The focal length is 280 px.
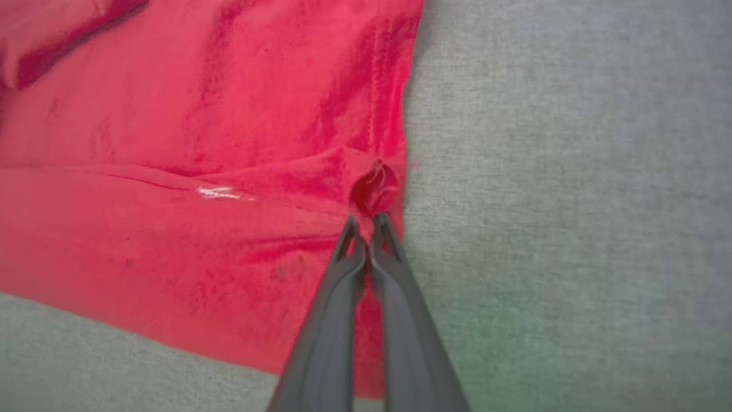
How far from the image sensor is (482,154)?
11.0cm

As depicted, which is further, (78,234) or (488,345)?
(78,234)

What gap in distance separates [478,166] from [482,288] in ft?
0.152

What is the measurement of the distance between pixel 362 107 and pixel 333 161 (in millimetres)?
27

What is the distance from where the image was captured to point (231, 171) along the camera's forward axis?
0.129 meters

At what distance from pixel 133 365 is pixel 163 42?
0.567ft

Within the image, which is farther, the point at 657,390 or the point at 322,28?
the point at 322,28

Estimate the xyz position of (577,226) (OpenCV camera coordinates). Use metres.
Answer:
(0.076, 0.009, 0.099)

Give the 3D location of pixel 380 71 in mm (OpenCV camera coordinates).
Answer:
(6, -57, 120)

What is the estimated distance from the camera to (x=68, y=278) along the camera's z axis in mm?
139

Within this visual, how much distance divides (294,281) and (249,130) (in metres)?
0.073

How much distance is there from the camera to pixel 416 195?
0.112 meters

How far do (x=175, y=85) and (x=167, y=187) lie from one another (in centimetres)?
5.6

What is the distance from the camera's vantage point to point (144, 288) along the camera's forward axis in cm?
12.9

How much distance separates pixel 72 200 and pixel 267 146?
118 mm

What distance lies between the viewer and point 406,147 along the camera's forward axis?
0.383 ft

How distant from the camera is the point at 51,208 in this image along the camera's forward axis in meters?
0.147

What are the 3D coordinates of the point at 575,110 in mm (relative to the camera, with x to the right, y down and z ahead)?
(83, -37, 108)

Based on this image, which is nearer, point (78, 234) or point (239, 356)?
point (239, 356)

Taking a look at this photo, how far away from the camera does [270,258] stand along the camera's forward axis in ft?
0.383

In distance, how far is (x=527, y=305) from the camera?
98 mm
